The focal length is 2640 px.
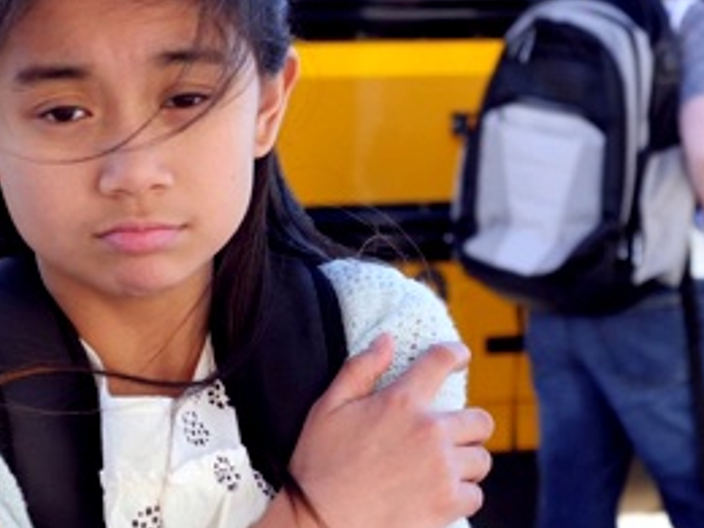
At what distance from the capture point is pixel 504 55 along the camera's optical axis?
3843 mm

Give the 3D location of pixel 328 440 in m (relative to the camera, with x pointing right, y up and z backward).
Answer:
(-0.01, -0.10, -1.48)

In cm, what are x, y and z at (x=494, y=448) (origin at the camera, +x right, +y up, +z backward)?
(23, -29, -424)

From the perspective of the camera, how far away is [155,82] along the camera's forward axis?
4.79 feet

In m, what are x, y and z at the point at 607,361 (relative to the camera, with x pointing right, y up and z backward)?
(0.37, -0.14, -3.83)

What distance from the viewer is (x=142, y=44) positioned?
1.46 metres

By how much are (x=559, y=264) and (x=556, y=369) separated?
0.72 feet

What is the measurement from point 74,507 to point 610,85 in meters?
2.37

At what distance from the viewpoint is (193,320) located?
1.53 metres

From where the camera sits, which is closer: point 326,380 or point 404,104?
point 326,380

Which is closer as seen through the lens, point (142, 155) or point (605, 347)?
point (142, 155)

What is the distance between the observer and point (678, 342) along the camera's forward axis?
12.5 feet

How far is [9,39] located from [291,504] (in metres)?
0.30

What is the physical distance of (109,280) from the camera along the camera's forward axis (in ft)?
4.78

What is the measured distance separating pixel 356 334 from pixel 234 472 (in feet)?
0.37

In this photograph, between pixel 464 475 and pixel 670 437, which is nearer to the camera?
pixel 464 475

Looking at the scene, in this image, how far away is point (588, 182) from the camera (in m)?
3.75

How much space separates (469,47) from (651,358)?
2.10ft

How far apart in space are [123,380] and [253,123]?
0.54 ft

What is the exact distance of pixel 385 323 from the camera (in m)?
1.53

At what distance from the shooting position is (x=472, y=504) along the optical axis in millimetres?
1514
